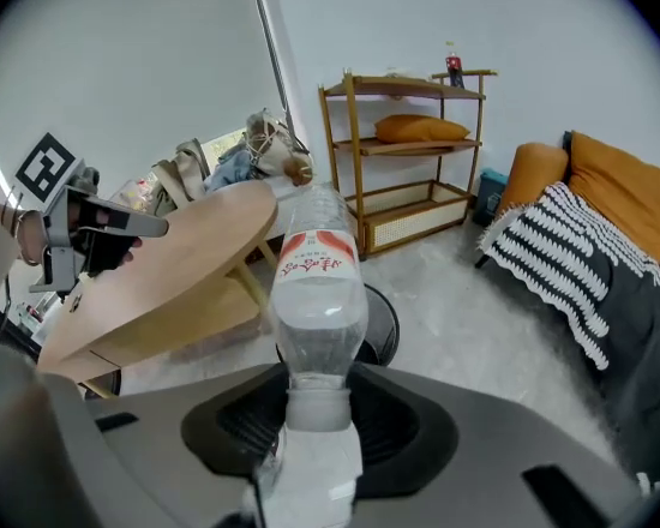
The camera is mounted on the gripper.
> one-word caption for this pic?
Bottle
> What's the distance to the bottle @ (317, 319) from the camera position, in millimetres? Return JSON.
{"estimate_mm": 95}
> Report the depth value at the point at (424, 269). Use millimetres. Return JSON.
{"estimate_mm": 731}
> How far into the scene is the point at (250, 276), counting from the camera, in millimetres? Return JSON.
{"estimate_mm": 307}
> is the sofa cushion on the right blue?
No, it's orange.
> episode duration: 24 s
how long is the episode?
The episode lasts 24 s.
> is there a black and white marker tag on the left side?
Yes, there's a square black and white marker on the left.
